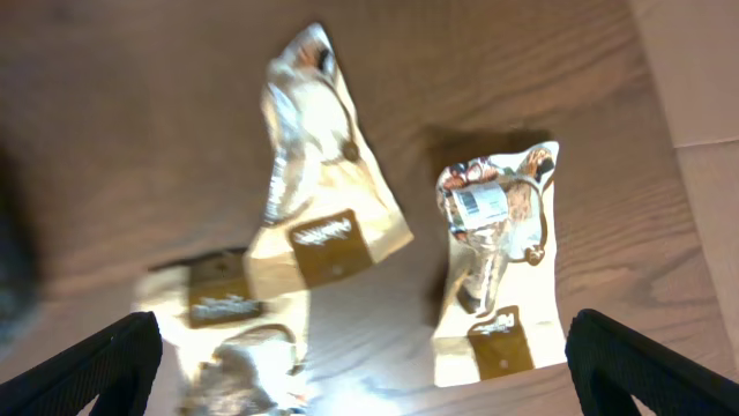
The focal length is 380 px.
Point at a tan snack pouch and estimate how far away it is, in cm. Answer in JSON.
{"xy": [499, 335], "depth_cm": 38.7}
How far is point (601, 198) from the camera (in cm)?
40.4
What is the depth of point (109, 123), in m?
0.360
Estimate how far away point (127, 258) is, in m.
0.367
